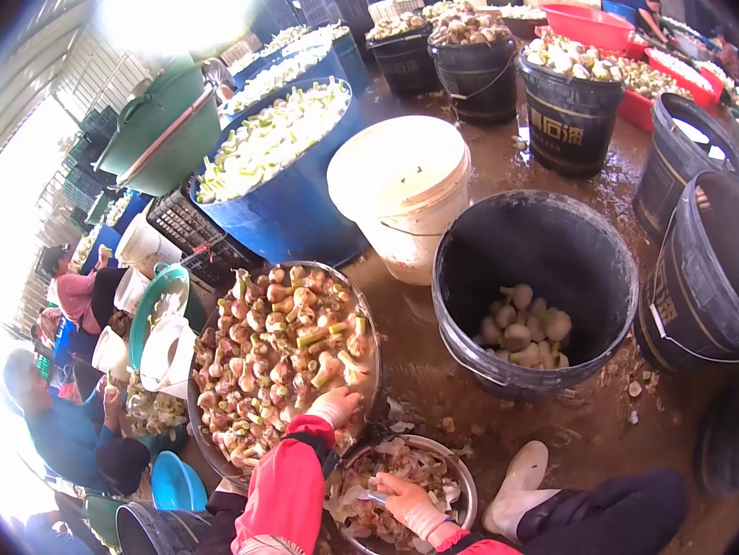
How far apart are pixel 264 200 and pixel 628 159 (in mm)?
1357

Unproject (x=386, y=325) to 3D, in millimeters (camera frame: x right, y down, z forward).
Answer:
(48, 139, 828)

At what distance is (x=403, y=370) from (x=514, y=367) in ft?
1.50

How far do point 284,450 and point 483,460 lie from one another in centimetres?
47.2

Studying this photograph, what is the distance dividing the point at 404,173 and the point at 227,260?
0.77 m

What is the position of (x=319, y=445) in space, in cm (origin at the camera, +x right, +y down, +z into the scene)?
(-7.9, 25.7, 38.2)

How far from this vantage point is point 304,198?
712mm

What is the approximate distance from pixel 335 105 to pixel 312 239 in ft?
1.35

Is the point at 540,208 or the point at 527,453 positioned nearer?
the point at 540,208

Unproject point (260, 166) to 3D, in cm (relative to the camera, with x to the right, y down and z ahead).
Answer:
(-27.3, -27.8, 64.2)

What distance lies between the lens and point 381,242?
0.70 meters

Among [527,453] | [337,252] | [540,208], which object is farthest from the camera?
[337,252]

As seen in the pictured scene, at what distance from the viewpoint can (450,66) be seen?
0.86 metres

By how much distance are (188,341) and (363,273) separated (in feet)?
2.01

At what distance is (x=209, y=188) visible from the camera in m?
0.76

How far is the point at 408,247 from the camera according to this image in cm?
66.5

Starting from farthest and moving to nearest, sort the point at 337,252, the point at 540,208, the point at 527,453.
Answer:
the point at 337,252, the point at 527,453, the point at 540,208

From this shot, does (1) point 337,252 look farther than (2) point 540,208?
Yes

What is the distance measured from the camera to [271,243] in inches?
31.80

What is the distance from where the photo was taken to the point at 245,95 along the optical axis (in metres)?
1.06

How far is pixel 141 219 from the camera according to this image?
4.377 ft

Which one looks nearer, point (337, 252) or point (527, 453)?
point (527, 453)

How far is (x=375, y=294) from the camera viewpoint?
896mm
